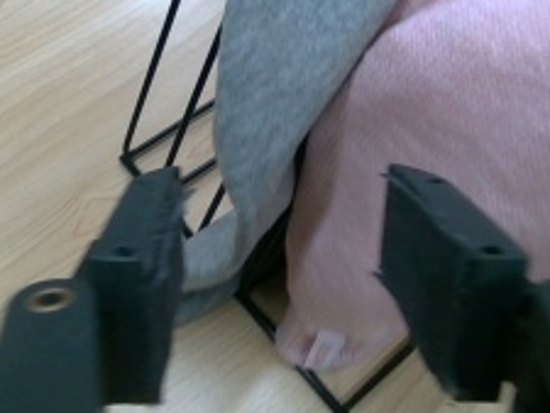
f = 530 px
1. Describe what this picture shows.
Two dark gripper fingers reach toward grey and pink fabric items draped over a black wire frame on a light wooden surface.
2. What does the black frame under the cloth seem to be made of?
It seems to be made of thin metal wire.
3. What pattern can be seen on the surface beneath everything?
Light wood grain
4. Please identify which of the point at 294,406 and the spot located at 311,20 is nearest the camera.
The spot located at 311,20.
